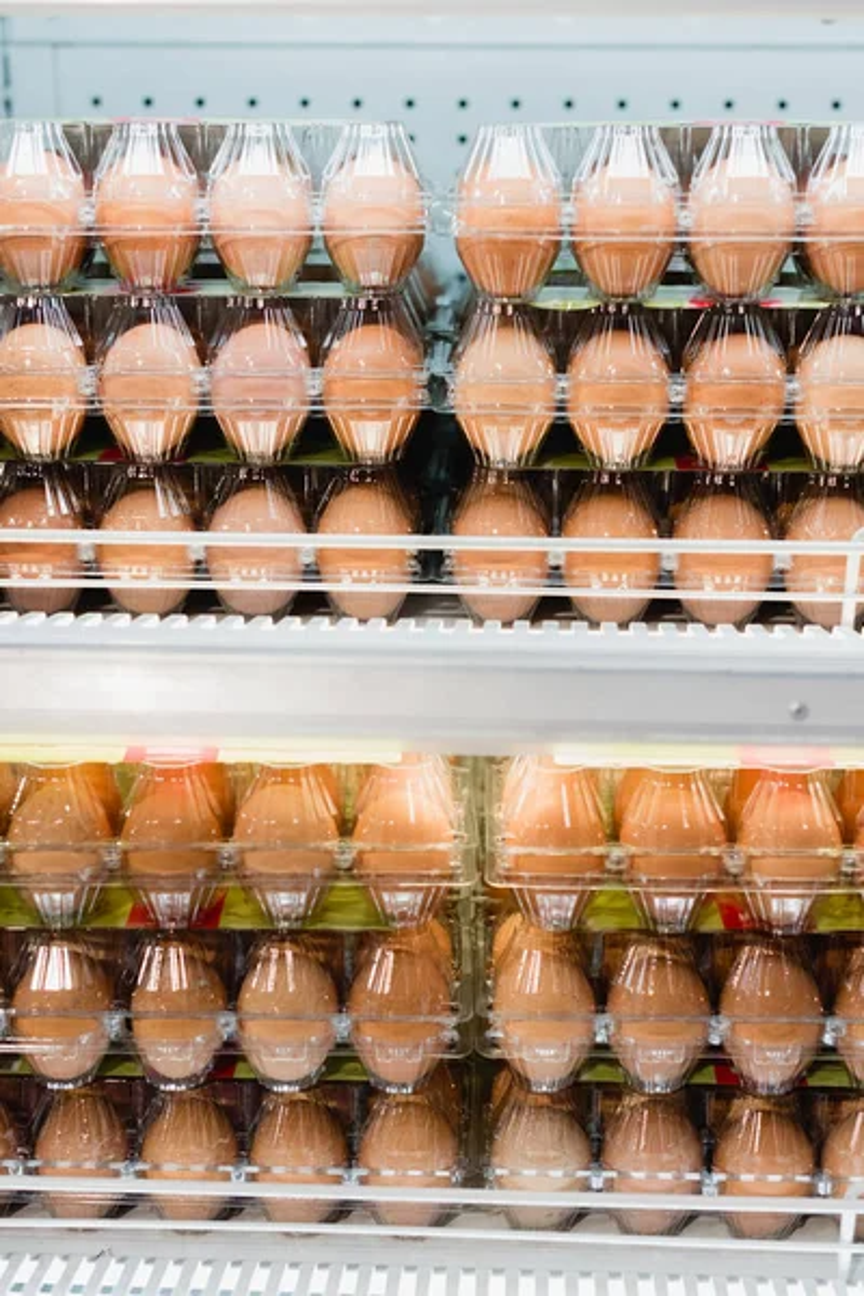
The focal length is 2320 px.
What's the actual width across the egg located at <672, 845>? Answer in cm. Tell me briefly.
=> The width of the egg located at <672, 845> is 4.1 centimeters.
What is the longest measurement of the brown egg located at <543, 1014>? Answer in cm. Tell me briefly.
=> The actual length of the brown egg located at <543, 1014> is close to 6.1 centimeters.
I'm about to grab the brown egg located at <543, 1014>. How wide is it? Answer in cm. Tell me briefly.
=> The estimated width of the brown egg located at <543, 1014> is 3.9 centimeters.
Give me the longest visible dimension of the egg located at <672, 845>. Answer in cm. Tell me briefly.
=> The overall length of the egg located at <672, 845> works out to 6.2 centimeters.
